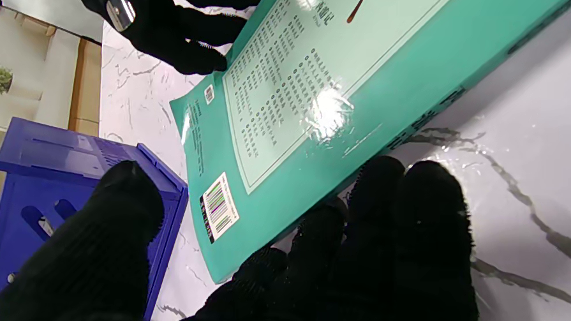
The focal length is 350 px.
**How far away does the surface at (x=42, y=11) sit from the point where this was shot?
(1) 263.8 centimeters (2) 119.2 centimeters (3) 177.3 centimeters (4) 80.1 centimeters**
3

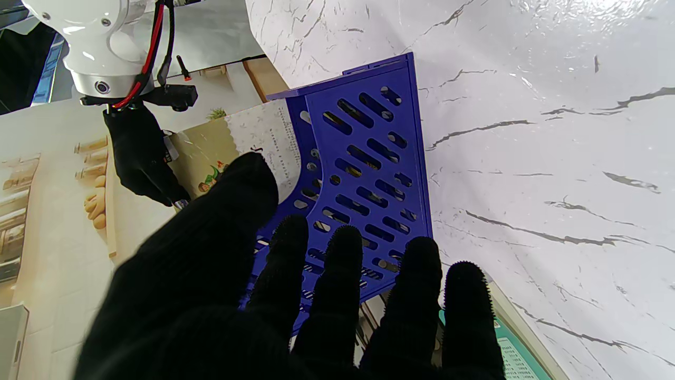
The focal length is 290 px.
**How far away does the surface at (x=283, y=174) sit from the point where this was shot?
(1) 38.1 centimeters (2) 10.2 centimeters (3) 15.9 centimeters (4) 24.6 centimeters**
1

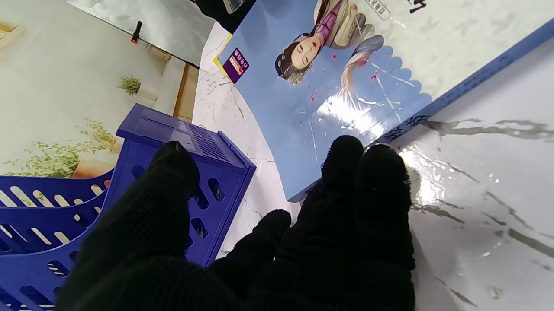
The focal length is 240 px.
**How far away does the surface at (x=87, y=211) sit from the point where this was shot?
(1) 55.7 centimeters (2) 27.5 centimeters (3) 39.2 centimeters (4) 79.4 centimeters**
2

